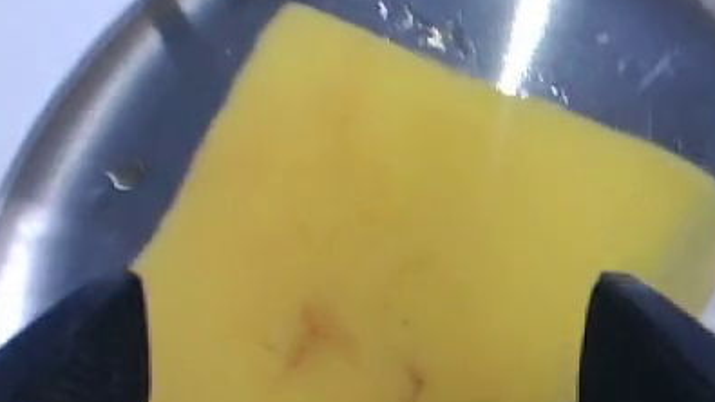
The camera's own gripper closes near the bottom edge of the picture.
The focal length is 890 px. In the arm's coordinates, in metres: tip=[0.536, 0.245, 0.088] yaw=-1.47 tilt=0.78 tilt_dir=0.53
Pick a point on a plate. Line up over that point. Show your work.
Plate: at (49, 205)
Spot straight below the gripper: (450, 398)
Offset right in the image ≈ -0.141 m
Offset up in the image ≈ 0.060 m
Image right, in the arm's axes = (cos(yaw), sin(yaw)) = (cos(-1.47), sin(-1.47)) = (0.101, -0.995)
Image up, in the arm's axes = (-sin(yaw), cos(yaw)) = (0.995, 0.101)
Move = offset right × image right + offset up × image up = -0.141 × (0.101, -0.995) + 0.060 × (0.995, 0.101) = (0.045, 0.146) m
Goal = tip + move = (0.536, 0.245) + (0.045, 0.146) = (0.581, 0.391) m
Distance to move = √(0.045² + 0.146²) = 0.153 m
Lined up before moving (within 0.02 m)? 0.153 ≥ 0.02, so no
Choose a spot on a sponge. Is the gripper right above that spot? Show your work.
Sponge: at (409, 259)
Spot straight below the gripper: (450, 398)
Offset right in the image ≈ -0.007 m
Offset up in the image ≈ 0.026 m
Image right, in the arm's axes = (cos(yaw), sin(yaw)) = (cos(-1.47), sin(-1.47)) = (0.101, -0.995)
Image up, in the arm's axes = (-sin(yaw), cos(yaw)) = (0.995, 0.101)
Move = offset right × image right + offset up × image up = -0.007 × (0.101, -0.995) + 0.026 × (0.995, 0.101) = (0.025, 0.010) m
Goal = tip + move = (0.536, 0.245) + (0.025, 0.010) = (0.561, 0.255) m
Distance to move = √(0.025² + 0.010²) = 0.027 m
Lined up (within 0.02 m)? 0.027 ≥ 0.02, so no
